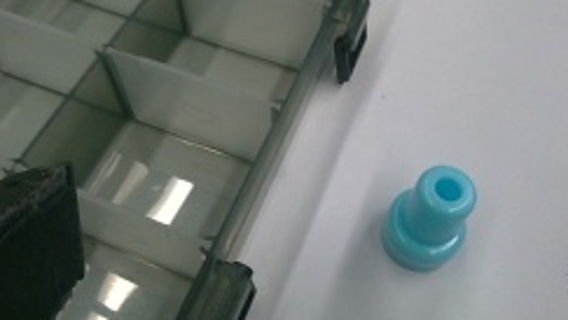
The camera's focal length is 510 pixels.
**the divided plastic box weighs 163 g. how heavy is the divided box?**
163 g

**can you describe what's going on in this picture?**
a clear, smoky-looking plastic box split into compartments takes up the left side, with light reflecting off its bottom. to the right, a small light blue plastic piece with a hole in its top stands on a pale surface. a dark gripper finger pokes in at the lower left.

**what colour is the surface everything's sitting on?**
white or very light grey

**Calculate the distance from the organiser box @ (104, 101) to the blue plastic bushing @ (431, 218). Tell me briefly.**
roughly 0.117 m

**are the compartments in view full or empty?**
empty

